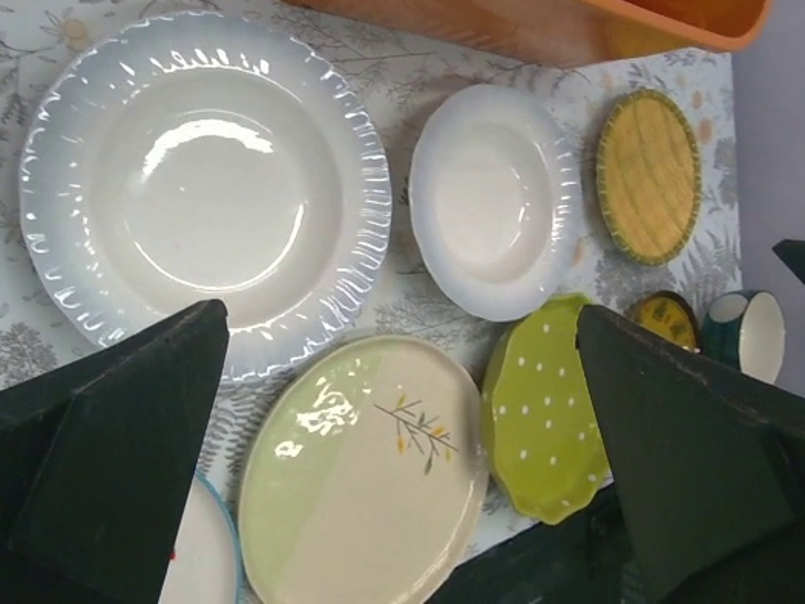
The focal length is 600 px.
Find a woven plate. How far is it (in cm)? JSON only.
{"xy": [649, 163], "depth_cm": 62.2}
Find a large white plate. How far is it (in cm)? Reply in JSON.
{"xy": [201, 163], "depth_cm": 35.4}
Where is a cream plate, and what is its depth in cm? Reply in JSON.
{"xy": [365, 482], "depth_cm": 42.6}
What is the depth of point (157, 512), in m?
0.109
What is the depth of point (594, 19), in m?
0.360
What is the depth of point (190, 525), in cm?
35.9
